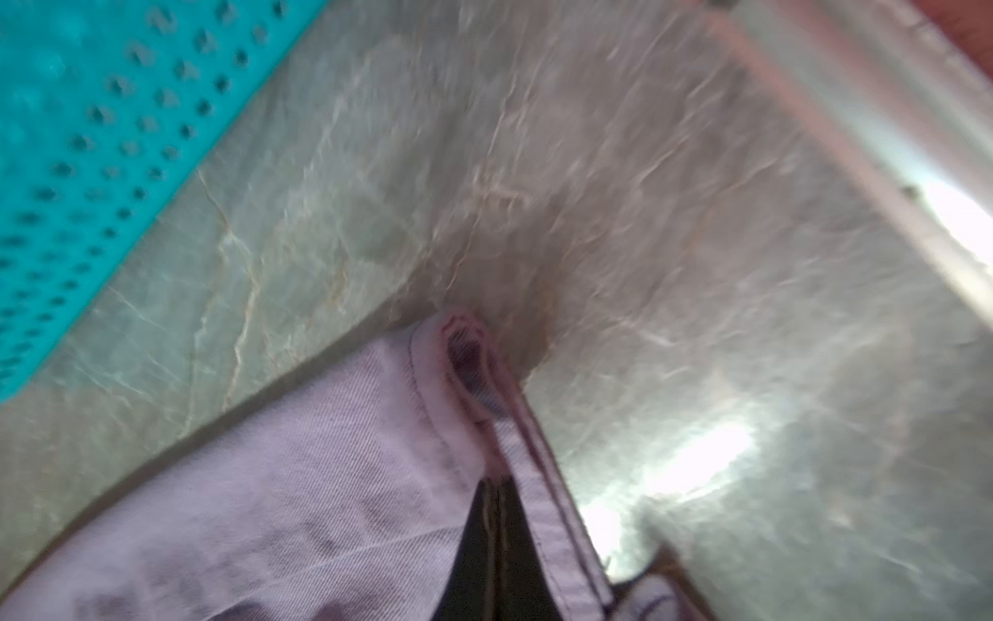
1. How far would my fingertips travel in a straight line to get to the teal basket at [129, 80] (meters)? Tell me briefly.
Looks like 0.150 m.
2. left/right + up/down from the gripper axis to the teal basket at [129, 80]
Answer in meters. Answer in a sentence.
To line the gripper up with the teal basket at [129, 80] in its own frame, it should move 0.101 m to the left and 0.095 m up.
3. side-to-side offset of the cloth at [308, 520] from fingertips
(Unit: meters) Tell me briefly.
For the cloth at [308, 520]: 0.073 m to the left.
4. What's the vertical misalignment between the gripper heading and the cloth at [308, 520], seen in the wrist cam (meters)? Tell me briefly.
About 0.051 m down.
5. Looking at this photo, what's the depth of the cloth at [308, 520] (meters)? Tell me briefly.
Roughly 0.142 m.
